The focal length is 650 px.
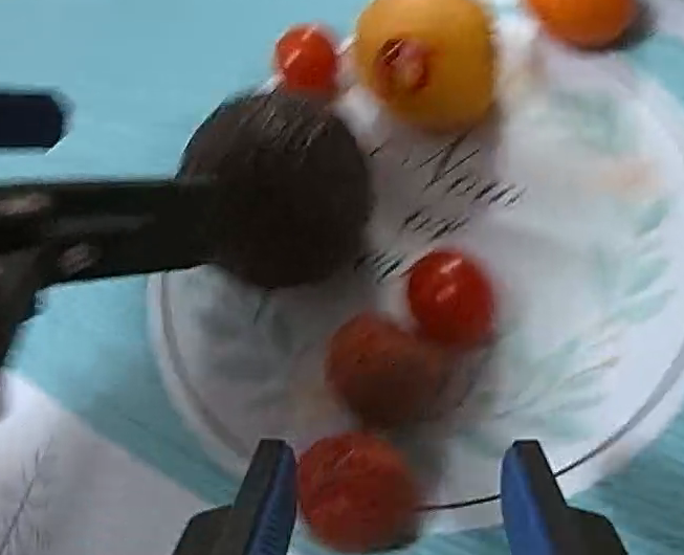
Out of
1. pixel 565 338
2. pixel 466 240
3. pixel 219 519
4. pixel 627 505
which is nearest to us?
pixel 219 519

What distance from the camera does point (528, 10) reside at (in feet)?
0.742

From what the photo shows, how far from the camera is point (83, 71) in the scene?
0.324m

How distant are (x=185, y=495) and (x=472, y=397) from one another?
0.307 ft

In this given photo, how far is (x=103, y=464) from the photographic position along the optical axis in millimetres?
202

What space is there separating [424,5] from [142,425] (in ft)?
0.551

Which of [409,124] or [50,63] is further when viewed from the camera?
[50,63]

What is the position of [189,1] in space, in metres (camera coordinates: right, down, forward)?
(-0.087, -0.153, 0.327)

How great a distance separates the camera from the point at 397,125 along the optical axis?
237 mm

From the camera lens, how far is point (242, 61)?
284mm

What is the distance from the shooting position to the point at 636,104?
21.2cm

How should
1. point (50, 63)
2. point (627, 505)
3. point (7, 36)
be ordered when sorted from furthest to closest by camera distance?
point (7, 36), point (50, 63), point (627, 505)

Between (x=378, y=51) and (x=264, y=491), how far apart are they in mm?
149

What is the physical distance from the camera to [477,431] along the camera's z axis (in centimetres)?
17.3

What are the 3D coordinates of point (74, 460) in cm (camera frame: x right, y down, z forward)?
(-9.5, 6.3, 20.6)

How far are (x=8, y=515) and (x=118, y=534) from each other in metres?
0.053

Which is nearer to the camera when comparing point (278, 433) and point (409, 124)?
point (278, 433)

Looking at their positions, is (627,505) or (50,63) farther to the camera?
(50,63)

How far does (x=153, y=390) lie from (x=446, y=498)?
0.105 m

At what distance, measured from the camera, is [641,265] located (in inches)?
7.19

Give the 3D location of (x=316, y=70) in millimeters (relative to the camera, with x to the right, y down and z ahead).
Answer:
(-11, -81, 242)

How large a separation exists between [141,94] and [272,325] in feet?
0.507

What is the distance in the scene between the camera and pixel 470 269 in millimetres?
174
